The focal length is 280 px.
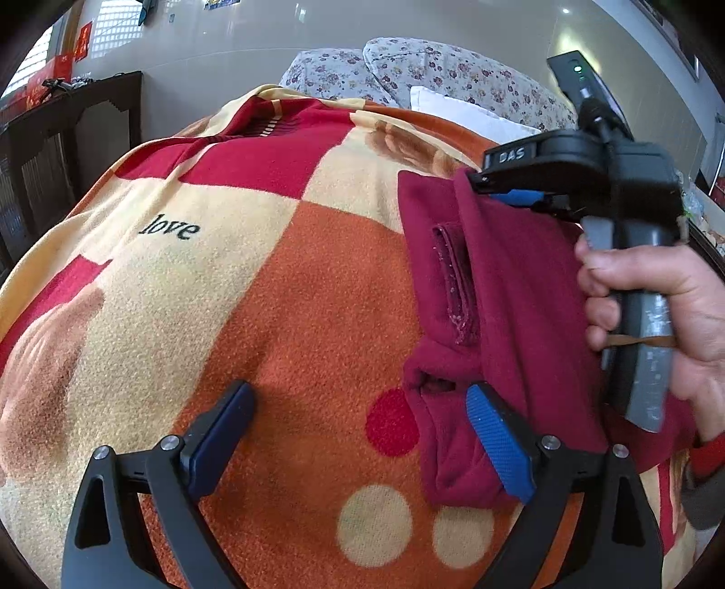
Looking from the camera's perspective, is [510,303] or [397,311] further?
[397,311]

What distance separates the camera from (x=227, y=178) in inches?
7.19

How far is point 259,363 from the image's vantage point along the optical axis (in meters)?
0.111

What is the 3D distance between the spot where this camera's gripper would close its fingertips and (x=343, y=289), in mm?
47

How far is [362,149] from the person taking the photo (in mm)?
234

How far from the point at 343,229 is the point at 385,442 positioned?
0.405 feet

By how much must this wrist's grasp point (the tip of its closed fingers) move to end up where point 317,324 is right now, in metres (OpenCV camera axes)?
(-0.020, -0.026, 0.000)

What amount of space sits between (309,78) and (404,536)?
91.7 cm

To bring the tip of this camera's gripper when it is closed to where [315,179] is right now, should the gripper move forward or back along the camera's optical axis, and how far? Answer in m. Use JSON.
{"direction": "forward", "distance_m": 0.054}

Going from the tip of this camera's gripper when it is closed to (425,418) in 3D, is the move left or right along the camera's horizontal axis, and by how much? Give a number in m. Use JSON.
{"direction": "right", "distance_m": 0.028}

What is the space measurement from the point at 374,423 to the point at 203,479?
7.3cm

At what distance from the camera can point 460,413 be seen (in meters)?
0.108

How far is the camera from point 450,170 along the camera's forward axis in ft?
0.846

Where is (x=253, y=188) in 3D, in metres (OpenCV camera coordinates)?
(-0.077, -0.084, 0.177)

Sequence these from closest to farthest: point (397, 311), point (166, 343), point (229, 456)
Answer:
point (229, 456) < point (166, 343) < point (397, 311)

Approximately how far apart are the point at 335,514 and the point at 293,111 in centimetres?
43.6

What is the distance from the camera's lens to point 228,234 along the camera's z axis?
14.9 cm

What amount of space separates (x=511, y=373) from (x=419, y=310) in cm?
5.8

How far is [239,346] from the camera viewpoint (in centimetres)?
11.2

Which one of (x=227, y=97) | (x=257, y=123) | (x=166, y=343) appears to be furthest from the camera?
(x=227, y=97)

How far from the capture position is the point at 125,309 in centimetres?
9.8

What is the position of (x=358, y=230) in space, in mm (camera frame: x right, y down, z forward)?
(-1, -47, 171)

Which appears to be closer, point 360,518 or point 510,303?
point 360,518

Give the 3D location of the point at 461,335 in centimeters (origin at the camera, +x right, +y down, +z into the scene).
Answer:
(4.4, 1.3, 11.5)

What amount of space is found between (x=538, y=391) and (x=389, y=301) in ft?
0.294

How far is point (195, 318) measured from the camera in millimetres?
111

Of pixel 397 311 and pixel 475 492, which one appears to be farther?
pixel 397 311
